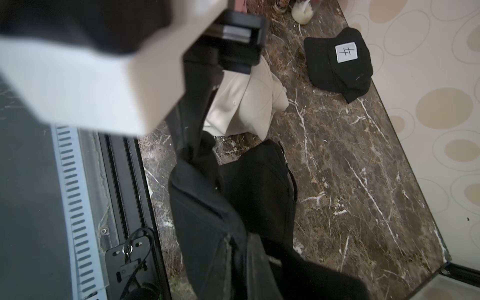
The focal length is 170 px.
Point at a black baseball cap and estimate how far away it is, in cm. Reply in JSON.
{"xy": [339, 63], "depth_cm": 46.8}
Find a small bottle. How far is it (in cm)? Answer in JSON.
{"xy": [300, 16], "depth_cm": 50.4}
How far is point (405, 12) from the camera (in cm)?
47.7
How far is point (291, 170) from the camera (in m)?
0.41
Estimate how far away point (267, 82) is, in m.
0.33
